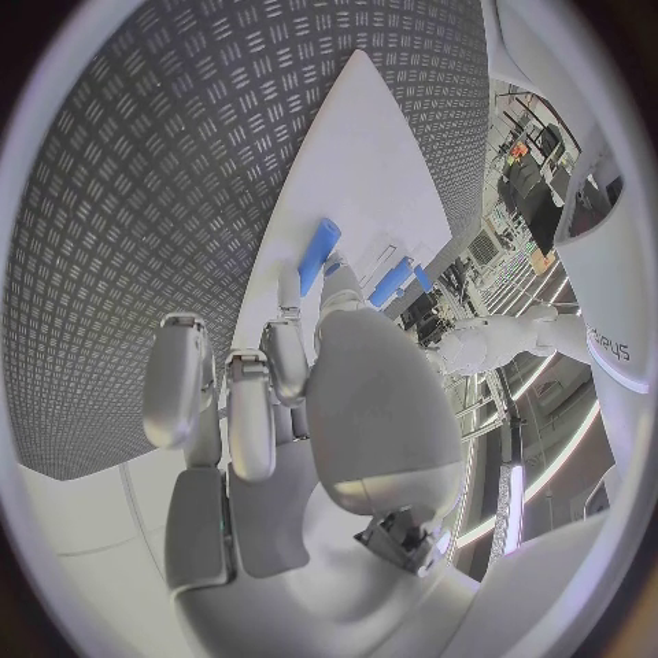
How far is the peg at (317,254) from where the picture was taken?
Close to 114 mm.

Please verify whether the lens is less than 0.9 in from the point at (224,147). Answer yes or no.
No

